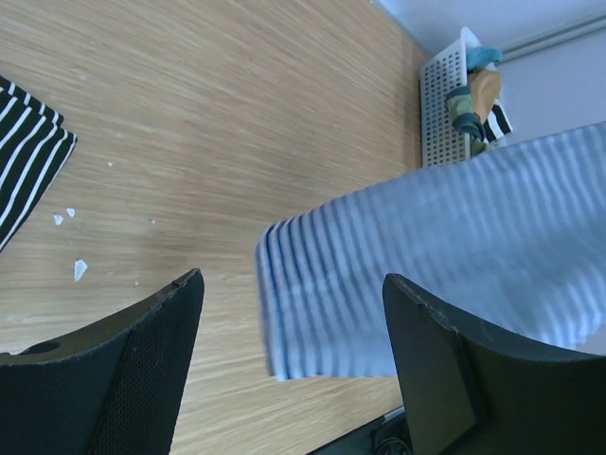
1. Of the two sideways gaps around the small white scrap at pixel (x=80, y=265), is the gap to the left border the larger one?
no
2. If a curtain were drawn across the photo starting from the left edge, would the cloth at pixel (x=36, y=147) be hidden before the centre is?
yes
